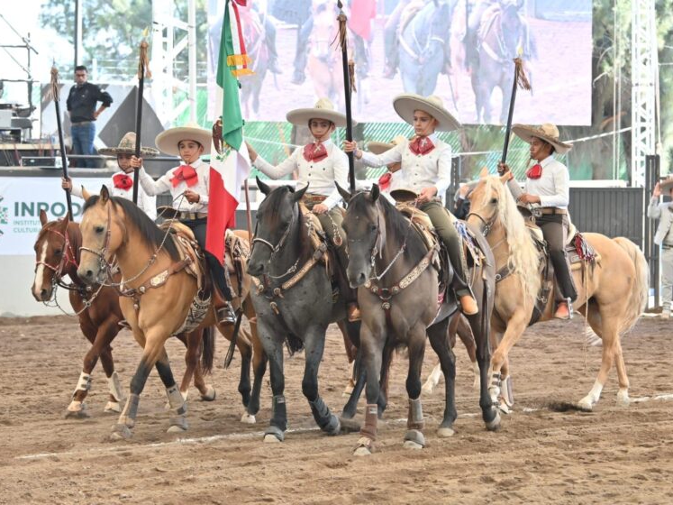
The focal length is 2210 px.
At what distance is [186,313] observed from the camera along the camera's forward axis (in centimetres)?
1815

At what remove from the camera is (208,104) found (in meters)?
43.4

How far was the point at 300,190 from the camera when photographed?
1647 centimetres

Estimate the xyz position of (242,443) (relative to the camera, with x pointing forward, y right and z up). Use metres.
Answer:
(16.62, -0.71, -1.44)

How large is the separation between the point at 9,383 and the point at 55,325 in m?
10.6

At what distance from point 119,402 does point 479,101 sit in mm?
27546

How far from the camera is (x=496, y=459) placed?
1539cm

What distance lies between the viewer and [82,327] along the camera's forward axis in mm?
20516

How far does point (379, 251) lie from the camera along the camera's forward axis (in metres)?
15.8

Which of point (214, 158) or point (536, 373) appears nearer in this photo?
point (214, 158)

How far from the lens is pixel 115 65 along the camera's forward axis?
78.4 m

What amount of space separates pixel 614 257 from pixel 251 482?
8970 millimetres

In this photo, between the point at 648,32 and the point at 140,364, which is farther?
the point at 648,32

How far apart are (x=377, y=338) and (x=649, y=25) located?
27.6 metres

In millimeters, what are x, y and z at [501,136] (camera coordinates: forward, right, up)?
(74289, 5549, 3896)

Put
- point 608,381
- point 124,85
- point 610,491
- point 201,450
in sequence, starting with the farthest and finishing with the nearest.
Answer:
point 124,85 > point 608,381 > point 201,450 > point 610,491

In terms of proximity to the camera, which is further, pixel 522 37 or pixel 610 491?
pixel 522 37

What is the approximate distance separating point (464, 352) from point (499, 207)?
31.3ft

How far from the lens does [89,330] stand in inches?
805

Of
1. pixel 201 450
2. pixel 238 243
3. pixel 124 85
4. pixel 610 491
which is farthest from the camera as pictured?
pixel 124 85

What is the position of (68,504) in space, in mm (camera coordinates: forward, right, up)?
(12904, -1572, -1474)

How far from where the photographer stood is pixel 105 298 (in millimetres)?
19799

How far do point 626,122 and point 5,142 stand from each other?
42.8 m
